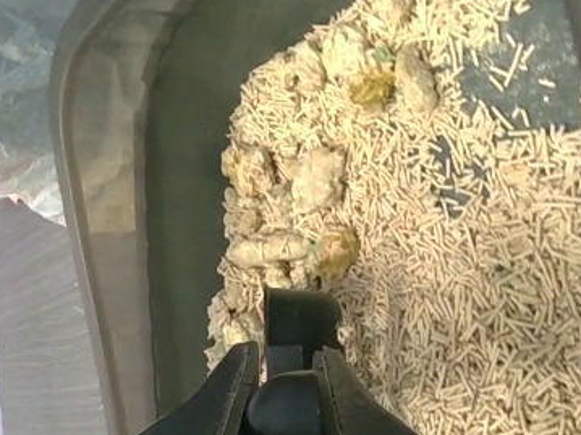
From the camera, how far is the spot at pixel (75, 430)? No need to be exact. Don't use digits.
Fifty-one centimetres
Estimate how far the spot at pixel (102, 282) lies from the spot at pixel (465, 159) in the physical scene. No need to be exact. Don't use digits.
Fifteen centimetres
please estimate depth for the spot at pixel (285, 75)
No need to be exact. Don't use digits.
Twenty-eight centimetres
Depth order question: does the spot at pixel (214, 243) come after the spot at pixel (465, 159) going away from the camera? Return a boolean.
True
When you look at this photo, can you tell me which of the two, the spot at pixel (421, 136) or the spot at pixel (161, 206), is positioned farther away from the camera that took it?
The spot at pixel (161, 206)
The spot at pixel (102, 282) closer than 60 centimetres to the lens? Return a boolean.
True
